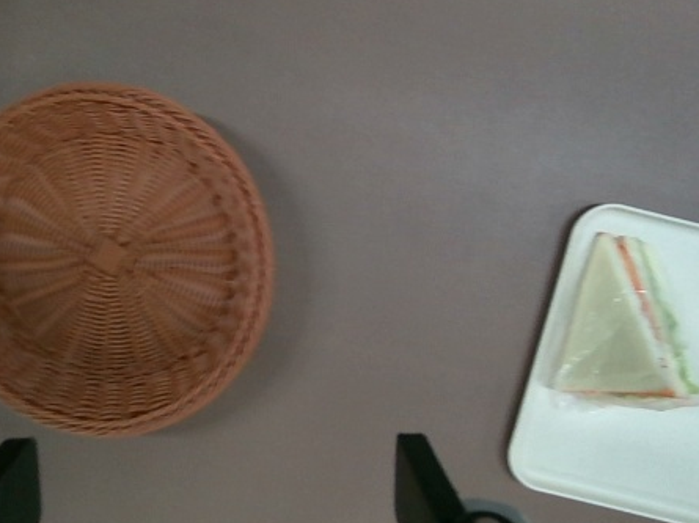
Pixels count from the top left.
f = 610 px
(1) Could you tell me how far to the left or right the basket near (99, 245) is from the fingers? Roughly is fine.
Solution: 0.16 meters to the left
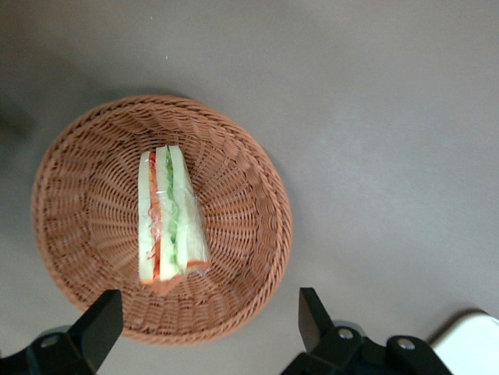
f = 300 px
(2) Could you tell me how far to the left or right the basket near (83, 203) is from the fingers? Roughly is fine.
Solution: 0.20 meters to the left
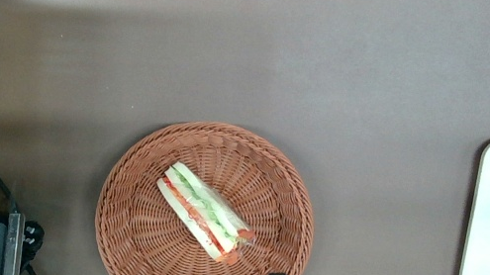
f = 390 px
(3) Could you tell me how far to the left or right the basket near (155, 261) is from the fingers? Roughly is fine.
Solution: 0.06 meters to the left
